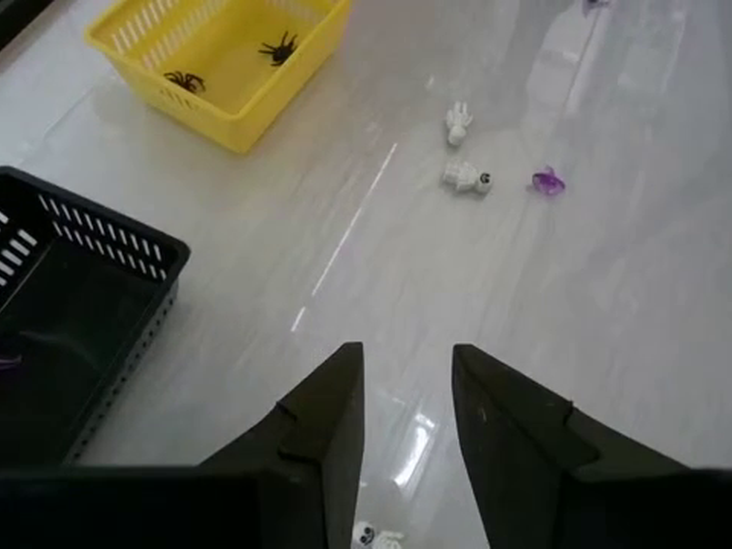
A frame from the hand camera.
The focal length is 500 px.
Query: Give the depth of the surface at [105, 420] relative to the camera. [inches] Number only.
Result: 10.4
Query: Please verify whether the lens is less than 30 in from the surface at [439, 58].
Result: Yes.
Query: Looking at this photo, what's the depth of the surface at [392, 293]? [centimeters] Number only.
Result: 31.2
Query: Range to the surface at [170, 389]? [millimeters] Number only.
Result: 274
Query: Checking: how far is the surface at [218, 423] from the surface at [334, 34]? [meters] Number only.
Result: 0.271
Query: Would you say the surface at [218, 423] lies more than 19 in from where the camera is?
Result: No.
